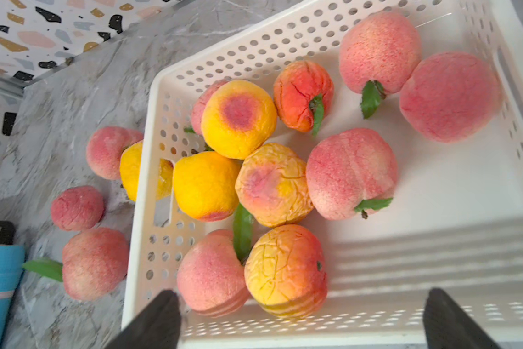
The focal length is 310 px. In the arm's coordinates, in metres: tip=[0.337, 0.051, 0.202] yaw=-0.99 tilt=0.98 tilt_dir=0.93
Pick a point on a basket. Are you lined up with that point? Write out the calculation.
Basket: at (392, 333)
Going straight down, the gripper lands at: (411, 292)
Gap right in the image ≈ 0.000 m
Gap up in the image ≈ -0.018 m
Image right, in the arm's axes = (cos(yaw), sin(yaw)) = (cos(-0.99), sin(-0.99)) = (0.549, -0.836)
Image up, in the arm's axes = (-sin(yaw), cos(yaw)) = (0.836, 0.549)
Move = gap right * image right + gap up * image up = 0.000 * (0.549, -0.836) + (-0.018) * (0.836, 0.549) = (-0.015, -0.010) m
Target = tip + move = (0.337, 0.051) + (-0.015, -0.010) = (0.322, 0.041) m
Distance to move = sqrt((-0.015)^2 + (-0.010)^2) = 0.018 m
Lined up (within 0.02 m)? 0.018 < 0.02, so yes
